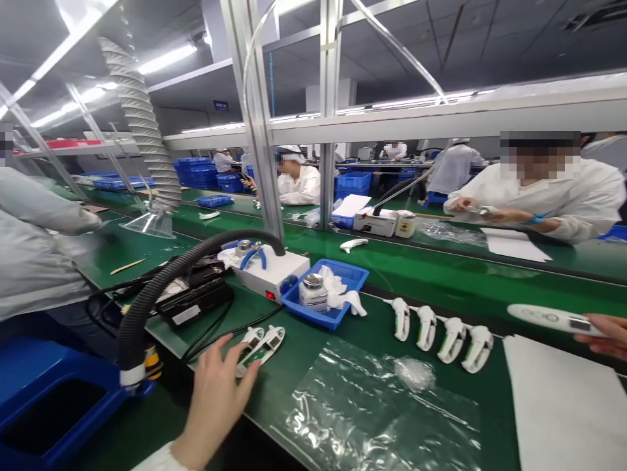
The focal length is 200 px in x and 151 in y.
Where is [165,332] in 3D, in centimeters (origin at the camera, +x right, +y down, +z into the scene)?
(-32.6, 28.3, 42.8)

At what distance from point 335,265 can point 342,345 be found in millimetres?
238

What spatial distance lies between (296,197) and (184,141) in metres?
0.754

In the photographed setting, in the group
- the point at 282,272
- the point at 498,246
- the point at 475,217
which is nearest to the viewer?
the point at 282,272

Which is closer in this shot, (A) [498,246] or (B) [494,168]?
(A) [498,246]

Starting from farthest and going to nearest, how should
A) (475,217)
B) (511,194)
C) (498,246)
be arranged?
(475,217) > (511,194) > (498,246)

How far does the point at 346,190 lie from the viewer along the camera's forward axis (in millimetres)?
3392

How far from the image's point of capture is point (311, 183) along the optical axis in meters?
1.267

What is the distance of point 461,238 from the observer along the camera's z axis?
0.849 metres

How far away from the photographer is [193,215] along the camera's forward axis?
1187 millimetres

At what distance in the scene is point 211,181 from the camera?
17.018 ft

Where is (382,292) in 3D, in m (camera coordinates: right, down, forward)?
(0.175, 0.194, 0.537)

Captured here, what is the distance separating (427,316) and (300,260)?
310 mm

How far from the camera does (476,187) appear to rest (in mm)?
973

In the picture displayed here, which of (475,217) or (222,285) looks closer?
(222,285)

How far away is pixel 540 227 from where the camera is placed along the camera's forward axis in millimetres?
787

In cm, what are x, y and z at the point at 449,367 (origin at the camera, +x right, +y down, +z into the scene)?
(22.9, 29.7, 36.9)

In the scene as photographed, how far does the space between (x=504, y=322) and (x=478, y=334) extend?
0.244 ft

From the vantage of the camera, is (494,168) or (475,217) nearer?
(494,168)

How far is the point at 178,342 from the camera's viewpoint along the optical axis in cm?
40.9

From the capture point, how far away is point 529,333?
415mm

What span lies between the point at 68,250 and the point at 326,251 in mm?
1138

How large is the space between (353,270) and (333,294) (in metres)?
0.098
